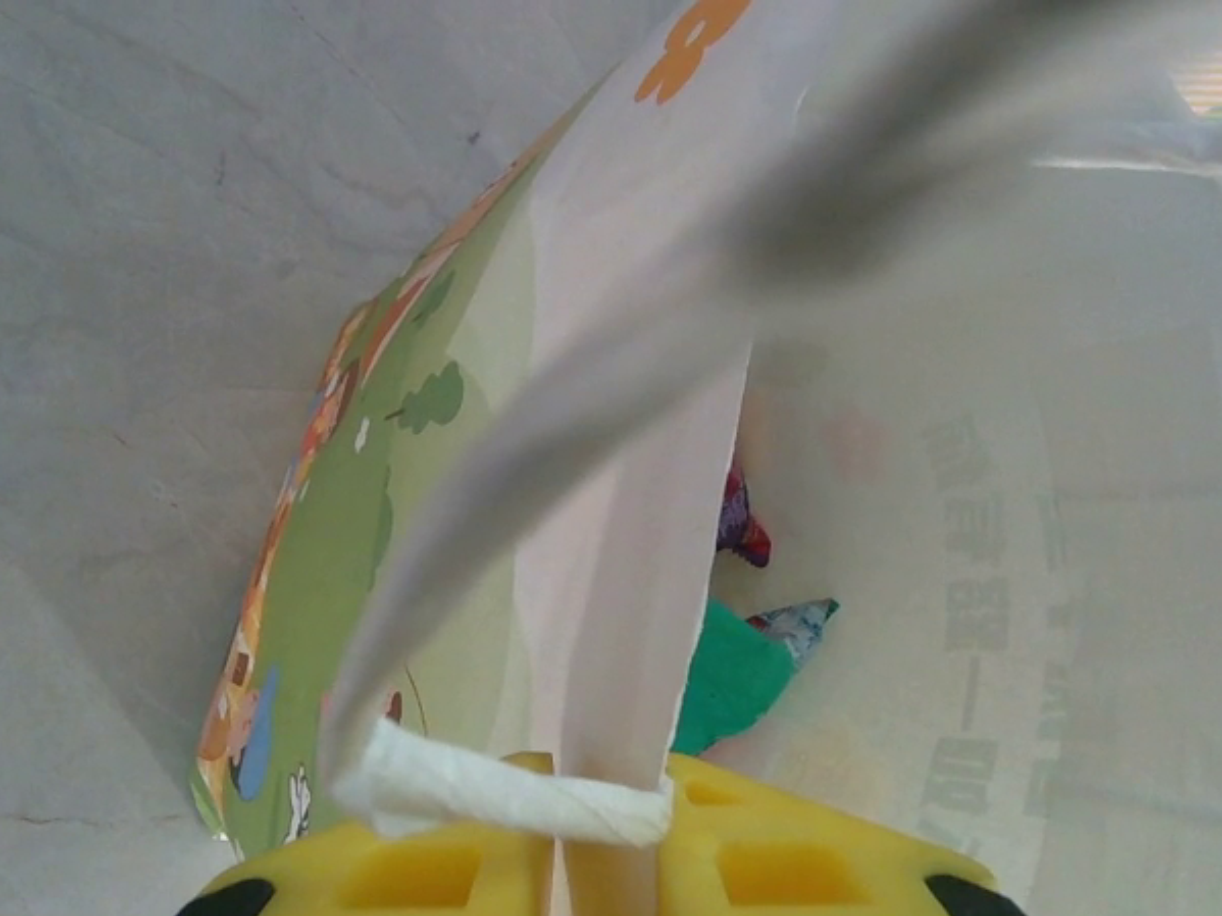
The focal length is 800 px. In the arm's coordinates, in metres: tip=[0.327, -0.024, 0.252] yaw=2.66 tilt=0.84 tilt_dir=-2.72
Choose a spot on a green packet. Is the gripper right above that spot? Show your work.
Green packet: at (735, 686)
Going straight down, the gripper lands at: (597, 795)
Error right in the image ≈ 0.132 m
Error up in the image ≈ 0.000 m
Image right, in the arm's axes = (cos(yaw), sin(yaw)) = (cos(2.66), sin(2.66)) = (-0.886, 0.463)
Image up, in the arm's axes = (-sin(yaw), cos(yaw)) = (-0.463, -0.886)
Move = error right · image right + error up · image up = 0.132 · (-0.886, 0.463) + 0.000 · (-0.463, -0.886) = (-0.117, 0.061) m
Target = tip + move = (0.327, -0.024) + (-0.117, 0.061) = (0.210, 0.037) m
Length of the move = √((-0.117)² + 0.061²) = 0.132 m
Lined up (within 0.02 m)? 0.132 ≥ 0.02, so no
